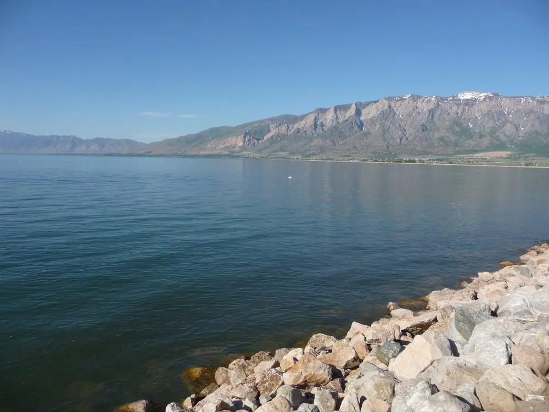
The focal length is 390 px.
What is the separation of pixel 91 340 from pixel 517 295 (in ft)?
66.6

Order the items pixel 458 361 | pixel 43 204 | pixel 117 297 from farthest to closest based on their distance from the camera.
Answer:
pixel 43 204, pixel 117 297, pixel 458 361

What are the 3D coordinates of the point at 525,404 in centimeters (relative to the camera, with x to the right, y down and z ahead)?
(616, 486, 959)

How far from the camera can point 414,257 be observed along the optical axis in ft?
119

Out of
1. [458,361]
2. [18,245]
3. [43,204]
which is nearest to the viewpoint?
[458,361]

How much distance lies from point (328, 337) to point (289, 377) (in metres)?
4.71

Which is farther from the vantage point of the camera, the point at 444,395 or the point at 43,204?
the point at 43,204

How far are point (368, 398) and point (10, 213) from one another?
54573 mm

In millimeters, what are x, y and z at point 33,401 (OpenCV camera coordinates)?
(-9376, 7623, 15203)

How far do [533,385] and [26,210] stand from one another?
196 feet

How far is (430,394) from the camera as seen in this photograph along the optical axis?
32.9ft

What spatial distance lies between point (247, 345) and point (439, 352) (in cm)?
978

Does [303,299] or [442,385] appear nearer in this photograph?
[442,385]

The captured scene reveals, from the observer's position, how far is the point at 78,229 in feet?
138

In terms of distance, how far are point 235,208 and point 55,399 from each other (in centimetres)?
4747

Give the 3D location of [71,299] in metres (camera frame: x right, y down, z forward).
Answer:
(-12.48, 5.74, 23.95)

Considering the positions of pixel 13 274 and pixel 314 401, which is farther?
pixel 13 274

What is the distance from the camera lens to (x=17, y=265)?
97.6 ft

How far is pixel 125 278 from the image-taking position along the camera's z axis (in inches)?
1094

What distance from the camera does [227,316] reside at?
887 inches

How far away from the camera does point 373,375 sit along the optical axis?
1227cm

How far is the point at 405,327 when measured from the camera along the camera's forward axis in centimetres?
1780

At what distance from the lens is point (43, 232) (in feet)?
133
